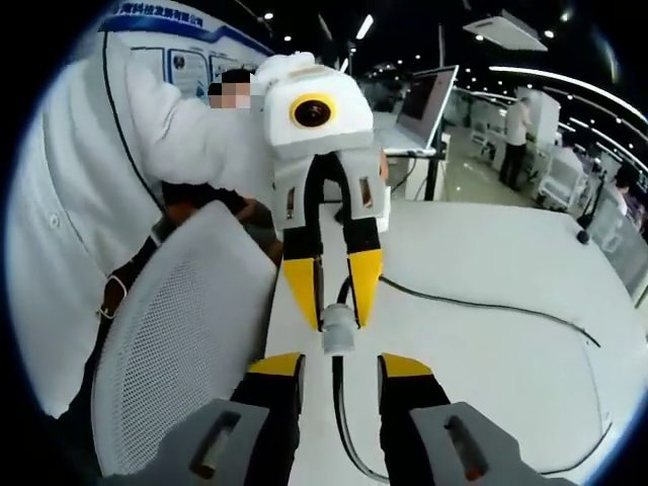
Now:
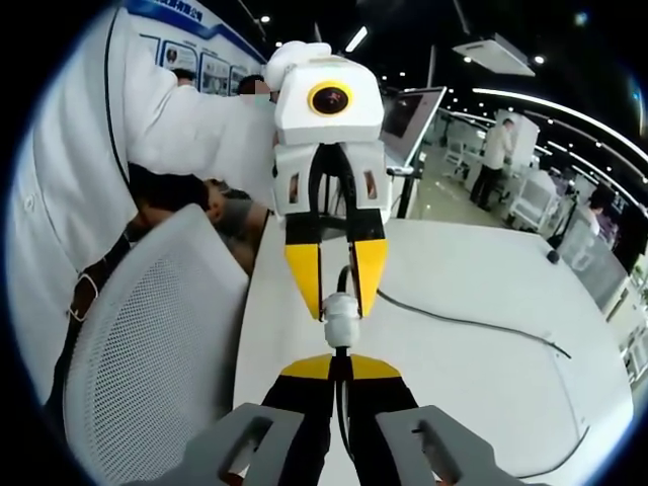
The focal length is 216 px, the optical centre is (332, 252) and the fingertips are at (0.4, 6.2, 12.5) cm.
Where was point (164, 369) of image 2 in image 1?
[193, 358]
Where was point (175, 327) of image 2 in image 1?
[204, 319]
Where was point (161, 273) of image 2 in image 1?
[188, 270]
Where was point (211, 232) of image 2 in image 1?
[236, 228]
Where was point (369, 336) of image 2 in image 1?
[391, 329]
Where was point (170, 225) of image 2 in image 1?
[195, 223]
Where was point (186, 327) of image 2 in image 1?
[215, 318]
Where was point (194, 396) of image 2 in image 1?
[223, 384]
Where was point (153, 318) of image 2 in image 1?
[181, 311]
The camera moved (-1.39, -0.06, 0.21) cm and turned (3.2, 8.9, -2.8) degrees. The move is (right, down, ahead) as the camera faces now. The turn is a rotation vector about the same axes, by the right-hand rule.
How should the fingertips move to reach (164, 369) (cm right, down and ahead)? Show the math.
In image 1: (193, 358)
Lens distortion: too large to triangulate
Depth by eye ~ 15.8 cm
Right of the camera ~ -18.7 cm
Down from the camera ~ 13.0 cm
Offset = (right, down, depth) - fingertips = (-18.7, 13.0, 15.8) - (0.4, 6.2, 12.5) = (-19.1, 6.8, 3.3) cm
Would the fingertips close on that exact spot? no
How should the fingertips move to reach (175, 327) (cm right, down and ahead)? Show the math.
In image 1: (204, 319)
Lens distortion: too large to triangulate
Depth by eye ~ 19.9 cm
Right of the camera ~ -19.0 cm
Down from the camera ~ 9.1 cm
Offset = (right, down, depth) - fingertips = (-19.0, 9.1, 19.9) - (0.4, 6.2, 12.5) = (-19.4, 2.9, 7.4) cm
Would the fingertips close on that exact spot? no
